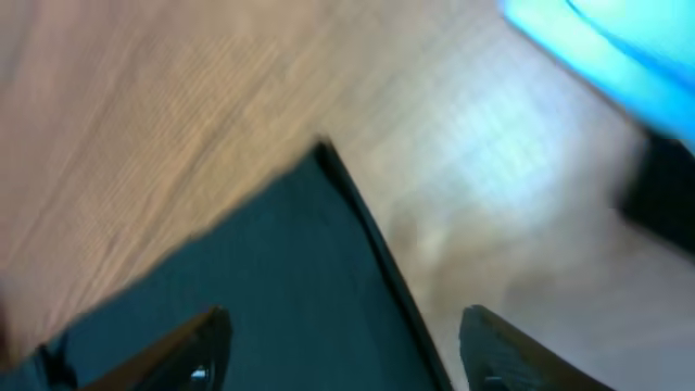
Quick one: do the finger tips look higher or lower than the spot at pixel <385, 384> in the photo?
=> higher
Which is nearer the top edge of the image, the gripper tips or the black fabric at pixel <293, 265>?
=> the black fabric at pixel <293, 265>
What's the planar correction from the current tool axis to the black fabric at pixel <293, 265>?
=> left 2.8cm, then down 4.5cm
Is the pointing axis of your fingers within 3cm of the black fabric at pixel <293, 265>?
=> no
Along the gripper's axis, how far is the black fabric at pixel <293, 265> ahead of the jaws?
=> 8.8cm
